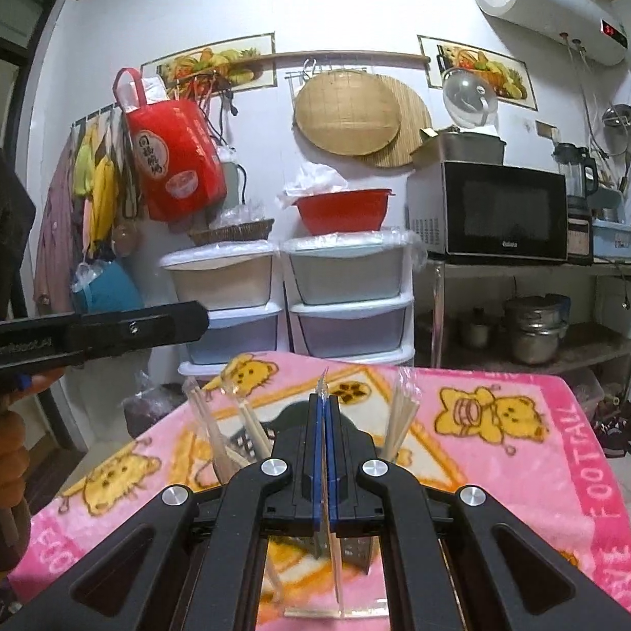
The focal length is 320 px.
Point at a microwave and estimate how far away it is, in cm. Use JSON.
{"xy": [472, 213], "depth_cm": 72.6}
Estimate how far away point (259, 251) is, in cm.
78.7
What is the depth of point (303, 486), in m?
0.075
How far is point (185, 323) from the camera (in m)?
0.140
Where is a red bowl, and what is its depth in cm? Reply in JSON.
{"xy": [343, 211], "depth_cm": 78.0}
